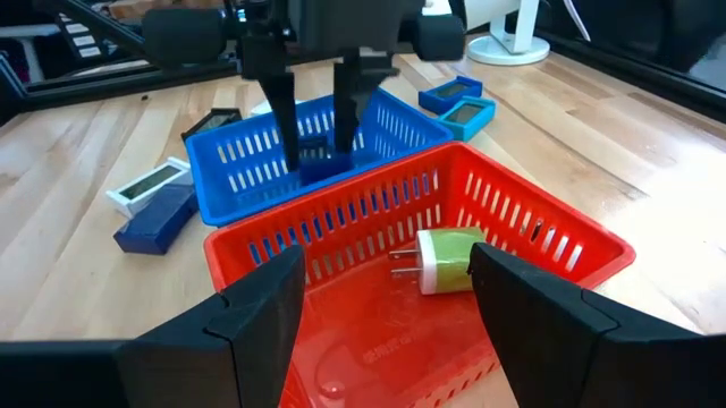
pixel (303, 359) z distance from camera - 18.5 centimetres
pixel (306, 297) depth - 21.4 centimetres
camera depth of pixel (549, 367) - 7.1 centimetres
pixel (413, 122) camera range - 25.9 centimetres
camera depth of pixel (709, 151) - 28.9 centimetres
